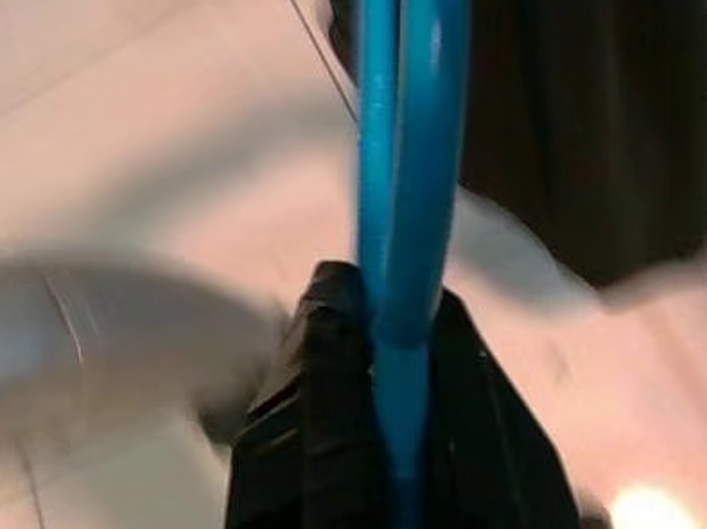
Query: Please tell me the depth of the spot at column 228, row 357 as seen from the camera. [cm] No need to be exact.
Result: ~40 cm.
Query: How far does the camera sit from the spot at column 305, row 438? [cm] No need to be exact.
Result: ~7 cm.
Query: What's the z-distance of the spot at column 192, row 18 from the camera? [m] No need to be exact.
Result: ~0.96 m.
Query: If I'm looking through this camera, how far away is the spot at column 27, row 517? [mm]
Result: ~830 mm.
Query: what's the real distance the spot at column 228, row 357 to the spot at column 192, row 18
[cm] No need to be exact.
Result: ~70 cm.
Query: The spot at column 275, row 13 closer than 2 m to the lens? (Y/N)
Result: Y.
